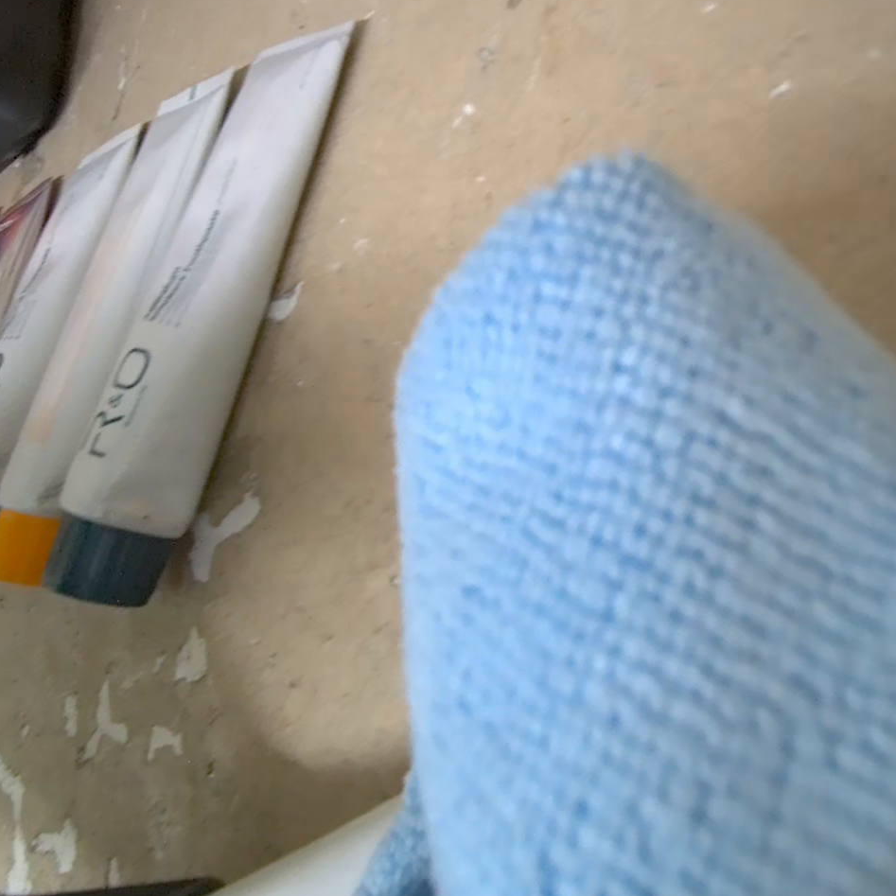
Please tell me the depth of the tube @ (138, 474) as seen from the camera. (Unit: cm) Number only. 16.7
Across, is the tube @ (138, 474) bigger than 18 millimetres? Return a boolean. true
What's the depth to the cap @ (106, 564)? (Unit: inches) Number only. 6.5
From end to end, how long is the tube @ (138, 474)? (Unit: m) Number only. 0.169
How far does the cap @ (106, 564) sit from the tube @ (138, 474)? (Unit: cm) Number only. 2.3
